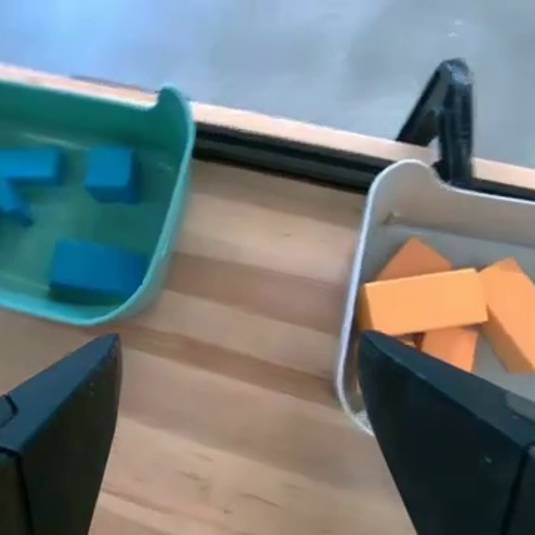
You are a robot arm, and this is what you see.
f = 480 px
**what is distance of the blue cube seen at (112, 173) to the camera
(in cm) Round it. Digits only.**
32

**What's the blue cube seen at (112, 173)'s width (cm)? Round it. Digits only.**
3

